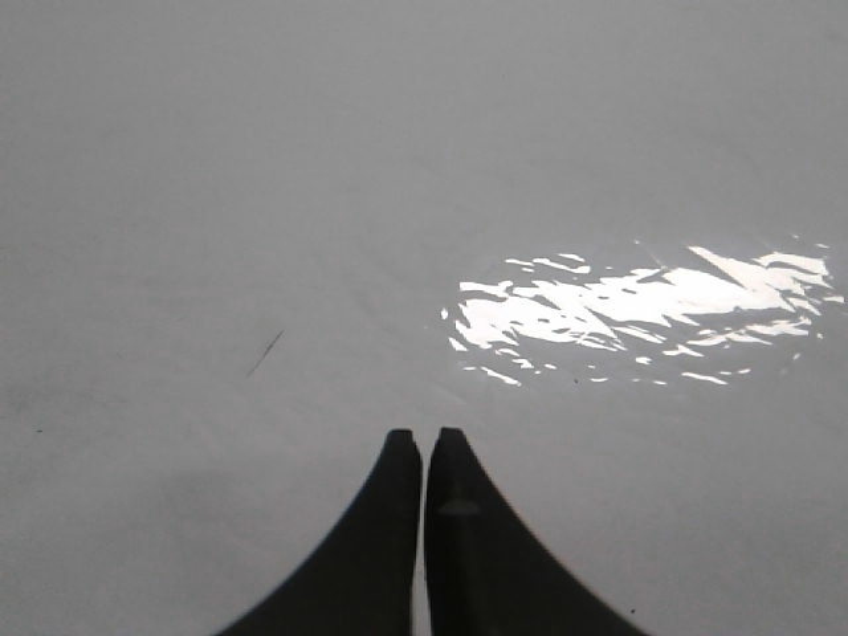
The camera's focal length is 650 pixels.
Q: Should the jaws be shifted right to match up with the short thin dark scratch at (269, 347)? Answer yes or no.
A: No
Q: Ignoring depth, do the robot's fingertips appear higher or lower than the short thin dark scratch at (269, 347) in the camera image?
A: Lower
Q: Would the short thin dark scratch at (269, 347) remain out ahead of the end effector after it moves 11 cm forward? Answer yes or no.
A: No
